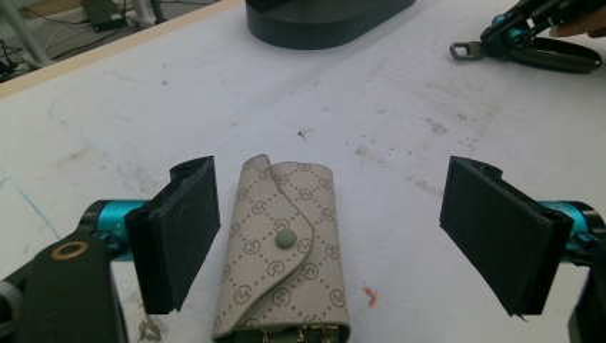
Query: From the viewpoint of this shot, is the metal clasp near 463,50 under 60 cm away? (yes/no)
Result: yes
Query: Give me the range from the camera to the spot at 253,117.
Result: approx. 27.1 cm
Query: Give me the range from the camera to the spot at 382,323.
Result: approx. 16.0 cm
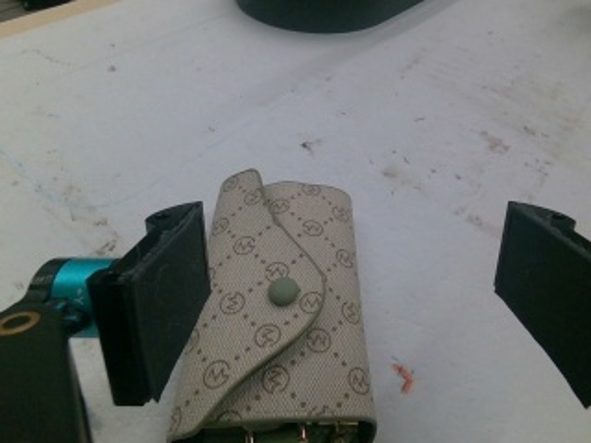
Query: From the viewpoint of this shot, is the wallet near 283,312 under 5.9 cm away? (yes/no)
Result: no
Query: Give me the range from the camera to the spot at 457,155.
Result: approx. 23.2 cm
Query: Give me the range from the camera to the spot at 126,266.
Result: approx. 7.5 cm
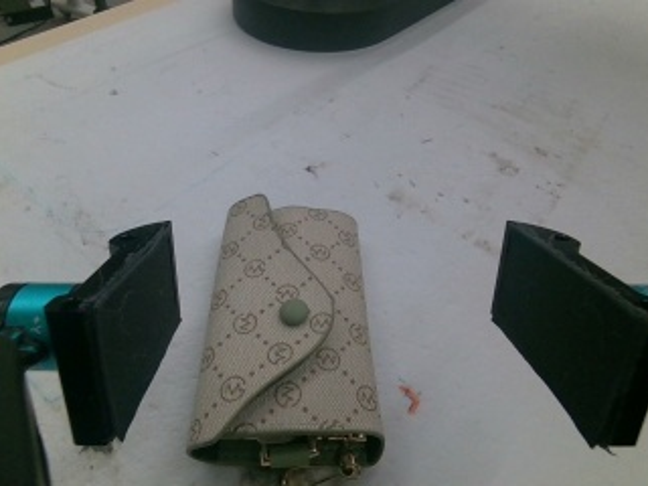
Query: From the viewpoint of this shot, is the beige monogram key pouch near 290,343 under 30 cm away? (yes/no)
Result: yes
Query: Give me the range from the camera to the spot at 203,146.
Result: approx. 26.2 cm
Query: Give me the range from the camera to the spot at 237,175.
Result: approx. 24.7 cm
